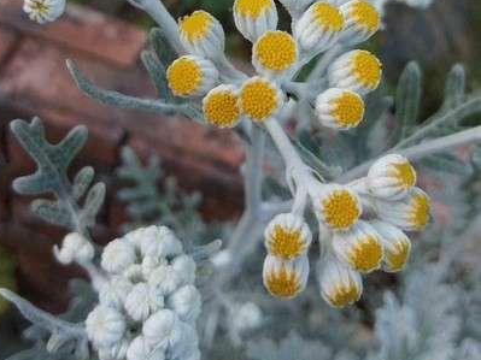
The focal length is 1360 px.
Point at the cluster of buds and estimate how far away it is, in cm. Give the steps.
Position in the image: (283, 49)
Edges: (170, 83), (377, 18)
Apparent size = sqrt((377 - 170)^2 + (83 - 18)^2) = 217 px
True size: about 3.1 cm
Distance = focal length * true size / apparent size = 1360 * 3.1 / 217 = 19.4 cm
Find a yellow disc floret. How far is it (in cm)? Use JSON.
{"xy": [258, 99], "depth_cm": 18.8}
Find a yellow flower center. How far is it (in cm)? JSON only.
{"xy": [275, 51], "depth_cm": 18.9}
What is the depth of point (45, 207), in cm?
22.7
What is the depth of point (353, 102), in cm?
19.0
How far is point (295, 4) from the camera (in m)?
0.196
